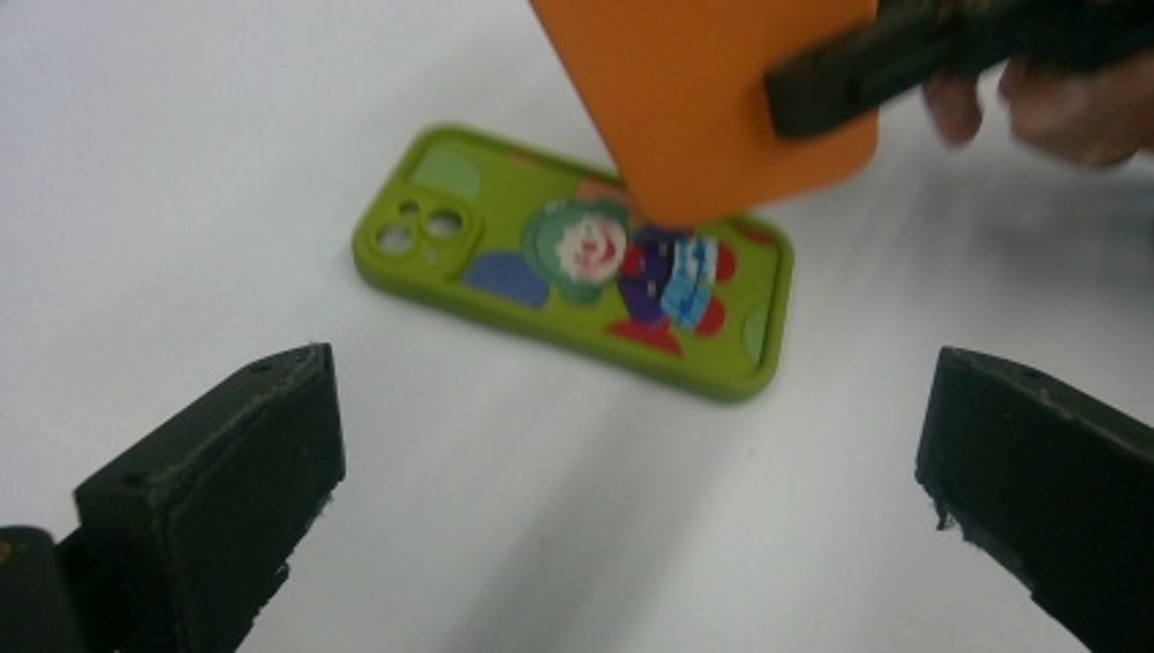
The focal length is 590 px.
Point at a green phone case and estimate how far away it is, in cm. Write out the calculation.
Position in the image: (502, 235)
Opposite edges: (382, 193), (783, 324)
Apparent size = sqrt((783 - 382)**2 + (324 - 193)**2) = 422 px
Actual size ~ 14.8 cm
Depth = focal length * actual size / apparent size = 590 * 14.8 / 422 = 20.7 cm
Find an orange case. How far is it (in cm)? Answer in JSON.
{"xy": [668, 61], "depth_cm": 14.7}
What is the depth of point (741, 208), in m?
0.18
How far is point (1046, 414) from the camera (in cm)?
6.9
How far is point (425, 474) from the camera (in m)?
0.18
